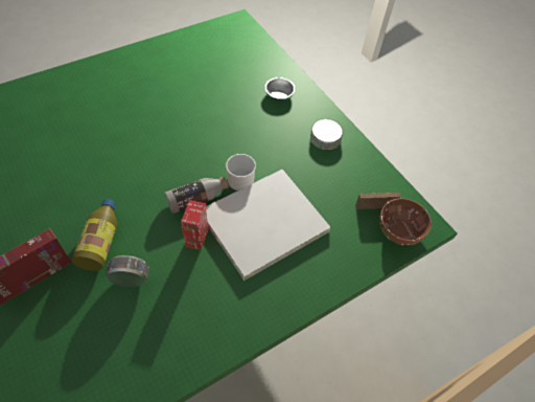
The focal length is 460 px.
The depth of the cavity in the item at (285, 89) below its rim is 0.028 m.
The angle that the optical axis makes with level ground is 55°.
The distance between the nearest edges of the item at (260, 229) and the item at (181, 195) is 0.013 m.
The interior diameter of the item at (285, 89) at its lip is 0.082 m.
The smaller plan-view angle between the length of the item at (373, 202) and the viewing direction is 81°.
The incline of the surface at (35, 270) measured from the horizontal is 90°.
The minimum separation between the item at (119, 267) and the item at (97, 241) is 0.017 m.
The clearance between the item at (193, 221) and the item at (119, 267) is 0.098 m.
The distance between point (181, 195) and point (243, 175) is 0.182 m.
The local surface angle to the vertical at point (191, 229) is 1°.
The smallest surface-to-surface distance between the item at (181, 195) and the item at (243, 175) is 0.010 m.
